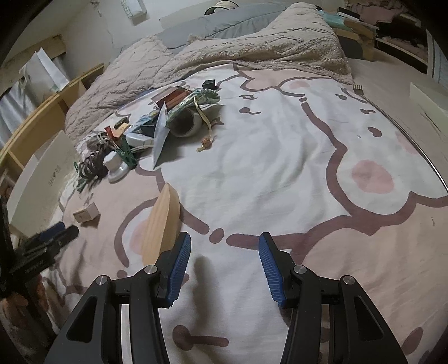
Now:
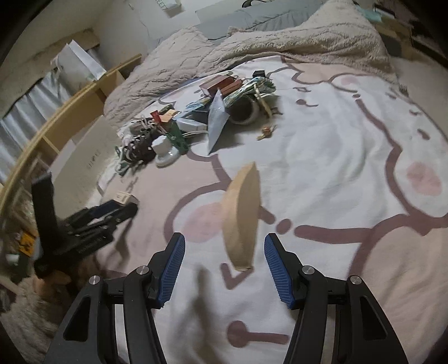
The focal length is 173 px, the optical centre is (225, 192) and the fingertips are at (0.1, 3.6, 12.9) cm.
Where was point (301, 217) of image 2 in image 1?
[234, 225]
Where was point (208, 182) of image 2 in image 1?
[151, 196]
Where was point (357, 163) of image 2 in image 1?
[294, 168]
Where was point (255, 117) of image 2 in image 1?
[197, 129]
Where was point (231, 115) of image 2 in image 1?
[173, 128]
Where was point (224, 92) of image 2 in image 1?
[170, 105]
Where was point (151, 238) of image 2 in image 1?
[105, 251]
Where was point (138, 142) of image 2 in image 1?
[93, 158]
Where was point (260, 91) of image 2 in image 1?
[200, 104]
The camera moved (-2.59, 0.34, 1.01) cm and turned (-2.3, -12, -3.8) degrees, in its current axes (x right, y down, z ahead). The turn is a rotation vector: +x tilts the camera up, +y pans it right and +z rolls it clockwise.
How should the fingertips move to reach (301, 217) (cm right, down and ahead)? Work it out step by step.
In image 1: (234, 225)
Lens distortion: too large to triangulate
Depth by eye ~ 12.7 cm
Right of the camera ~ 6.1 cm
Down from the camera ~ 1.9 cm
From the fingertips = (right, down, depth) - fingertips = (6.1, 1.9, 12.7) - (0.1, 3.6, 12.9) = (6.0, -1.7, -0.2) cm
Between the fingers? no
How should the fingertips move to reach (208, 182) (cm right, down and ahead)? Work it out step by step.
In image 1: (151, 196)
Lens distortion: too large to triangulate
Depth by eye ~ 19.6 cm
Right of the camera = (x - centre x) * depth / focal length = (208 - 225) * 19.6 / 173 = -1.9 cm
Down from the camera = (y - centre y) * depth / focal length = (182 - 192) * 19.6 / 173 = -1.1 cm
From the fingertips = (right, down, depth) - fingertips = (-1.9, -1.1, 19.6) - (0.1, 3.6, 12.9) = (-2.0, -4.7, 6.7) cm
Between the fingers? no
